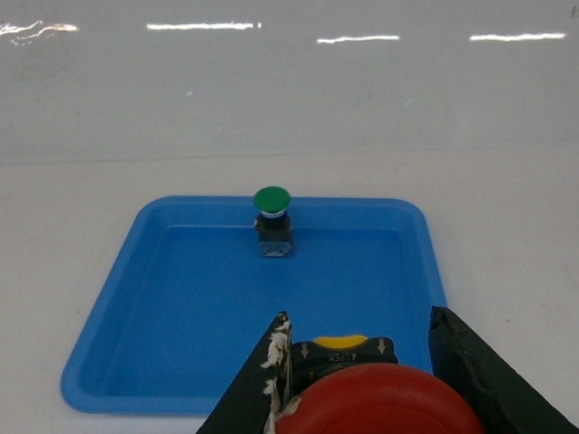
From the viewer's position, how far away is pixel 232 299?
1.489ft

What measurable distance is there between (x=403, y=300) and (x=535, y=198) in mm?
266

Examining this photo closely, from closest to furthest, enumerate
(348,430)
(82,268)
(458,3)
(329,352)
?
1. (348,430)
2. (329,352)
3. (82,268)
4. (458,3)

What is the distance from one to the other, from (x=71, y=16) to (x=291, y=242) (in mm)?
422

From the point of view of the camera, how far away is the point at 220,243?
0.52 m

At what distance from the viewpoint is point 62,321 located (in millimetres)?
446

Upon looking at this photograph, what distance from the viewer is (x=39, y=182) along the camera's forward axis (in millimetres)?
630

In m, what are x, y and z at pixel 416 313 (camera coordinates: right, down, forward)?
(0.124, 0.095, 0.429)

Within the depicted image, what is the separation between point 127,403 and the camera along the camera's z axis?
13.75 inches

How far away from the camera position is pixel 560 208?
0.55m

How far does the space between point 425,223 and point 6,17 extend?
589 millimetres

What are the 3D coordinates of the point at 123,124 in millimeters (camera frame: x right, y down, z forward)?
(-238, -133, 665)

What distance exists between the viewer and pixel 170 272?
48.7 centimetres

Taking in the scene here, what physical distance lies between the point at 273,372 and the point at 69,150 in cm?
69.9

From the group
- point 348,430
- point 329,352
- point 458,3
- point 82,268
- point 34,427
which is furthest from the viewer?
point 458,3

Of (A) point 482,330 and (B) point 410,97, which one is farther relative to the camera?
(B) point 410,97

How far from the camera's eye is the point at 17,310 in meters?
0.46

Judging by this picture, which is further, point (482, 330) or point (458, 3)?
point (458, 3)

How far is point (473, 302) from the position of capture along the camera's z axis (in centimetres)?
44.0

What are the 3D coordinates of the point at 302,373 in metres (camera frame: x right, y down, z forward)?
(0.003, 0.030, 0.085)

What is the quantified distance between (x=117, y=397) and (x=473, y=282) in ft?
1.15

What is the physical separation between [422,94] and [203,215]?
1.191ft

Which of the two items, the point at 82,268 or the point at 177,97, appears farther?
the point at 177,97
